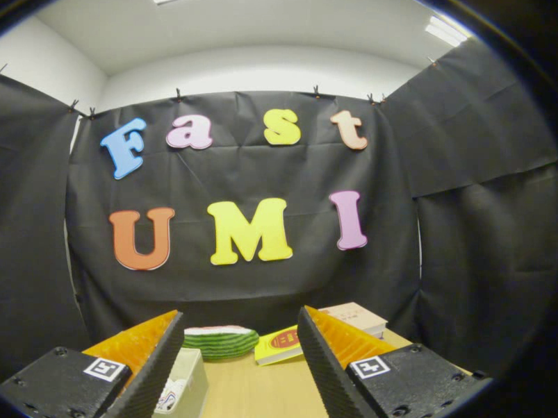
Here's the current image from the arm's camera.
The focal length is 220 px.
Camera distance of the spot at pixel (x=187, y=105), in mm?
Answer: 985 millimeters
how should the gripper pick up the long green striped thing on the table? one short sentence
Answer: Close the fingers gently around its middle, across its short side.
Give me the direct distance from the spot at pixel (x=187, y=105) to the spot at pixel (x=390, y=332). Use mm.
Answer: 1528 millimeters
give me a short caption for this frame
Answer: Gripper facing colorful letters on black cloth
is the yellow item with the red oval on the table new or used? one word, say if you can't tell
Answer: Unknown
